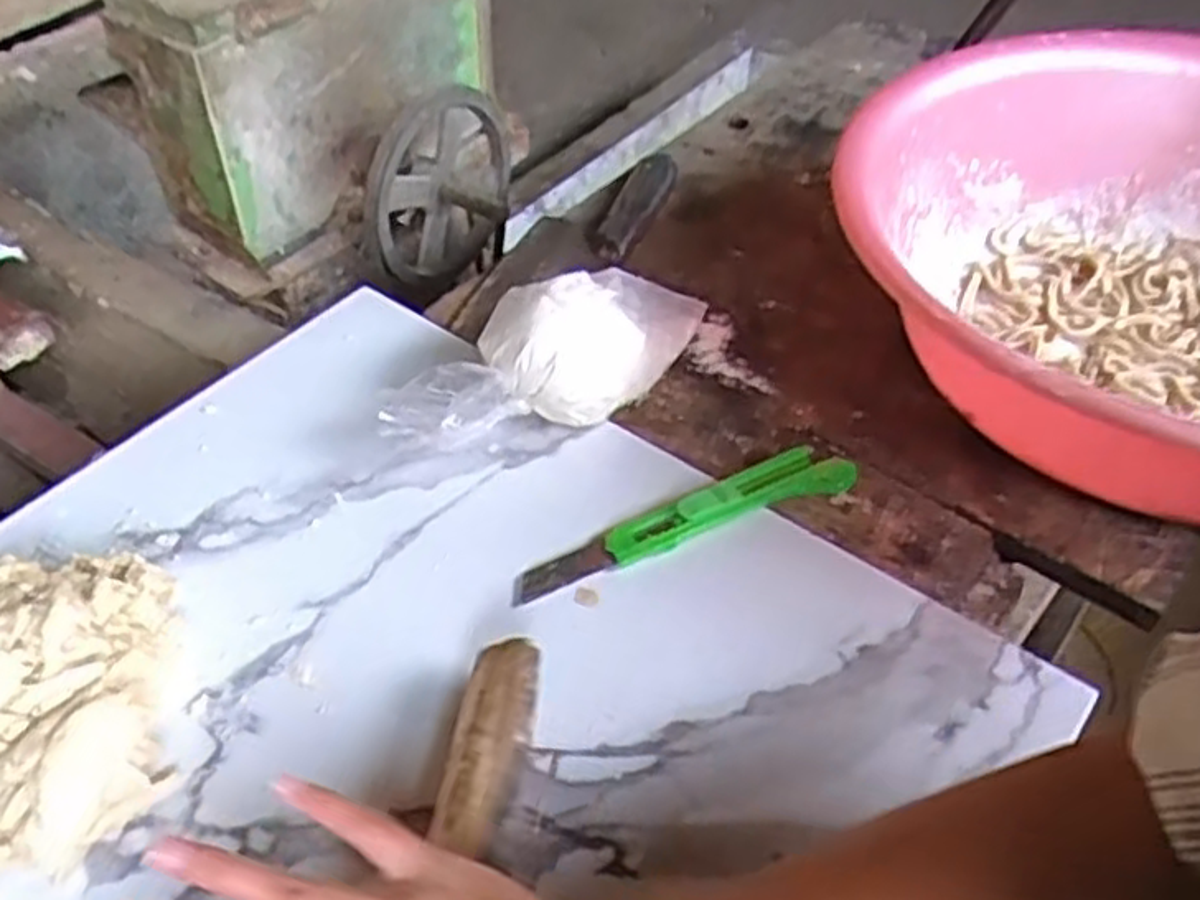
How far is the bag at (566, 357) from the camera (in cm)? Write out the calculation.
Opposite edges: (455, 368), (707, 305)
Real size parallel to the image plane ≈ 15.1 cm
Apparent size = √((707 - 455)² + (368 - 305)²) = 260 px
Focal length ≈ 1020 px
Distance from the camera = focal length × real size / apparent size = 1020 × 15.1 / 260 = 59.2 cm
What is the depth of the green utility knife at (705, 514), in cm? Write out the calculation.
Opposite edges: (513, 582), (853, 462)
Real size parallel to the image plane ≈ 19.0 cm
Apparent size = √((853 - 513)² + (582 - 462)²) = 361 px
Distance from the camera = focal length × real size / apparent size = 1020 × 19.0 / 361 = 53.7 cm
